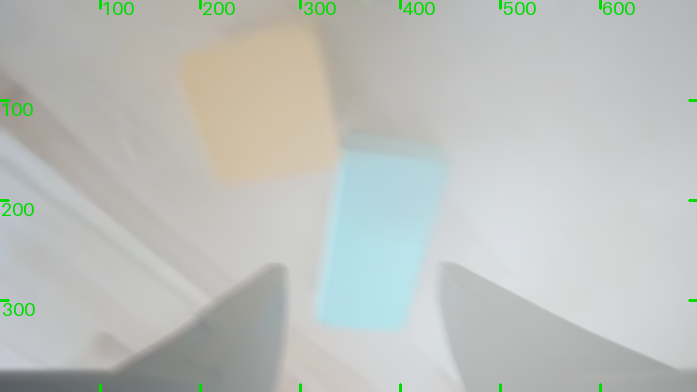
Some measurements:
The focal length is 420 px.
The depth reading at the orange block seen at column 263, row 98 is 8.9 cm.
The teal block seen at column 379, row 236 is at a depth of 12.1 cm.
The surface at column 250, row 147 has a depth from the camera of 9.4 cm.
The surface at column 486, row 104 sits 12.2 cm from the camera.
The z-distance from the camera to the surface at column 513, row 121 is 12.4 cm.
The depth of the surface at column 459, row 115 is 12.3 cm.
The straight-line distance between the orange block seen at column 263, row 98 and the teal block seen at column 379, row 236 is 5.3 cm.
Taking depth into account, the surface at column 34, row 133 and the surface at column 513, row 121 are 14.2 cm apart.
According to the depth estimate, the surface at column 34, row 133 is 12.3 cm from the camera.
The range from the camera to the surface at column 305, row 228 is 13.9 cm.
